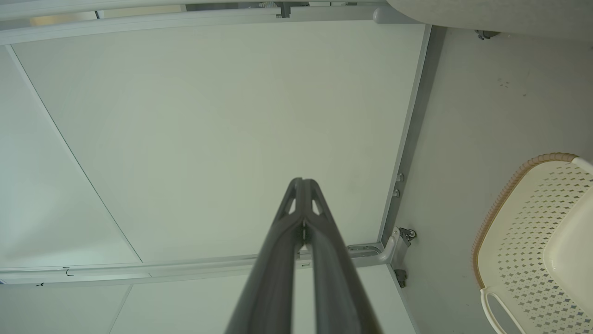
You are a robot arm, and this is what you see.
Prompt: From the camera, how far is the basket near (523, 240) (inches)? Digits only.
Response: 15.8

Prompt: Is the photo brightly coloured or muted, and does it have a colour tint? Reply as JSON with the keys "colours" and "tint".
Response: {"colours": "muted", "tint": "greenish"}

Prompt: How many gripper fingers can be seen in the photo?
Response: Two gripper fingers can be seen.

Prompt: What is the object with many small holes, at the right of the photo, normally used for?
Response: It is a basket, normally used for holding and carrying things.

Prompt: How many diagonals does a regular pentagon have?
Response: A regular pentagon has five diagonals.

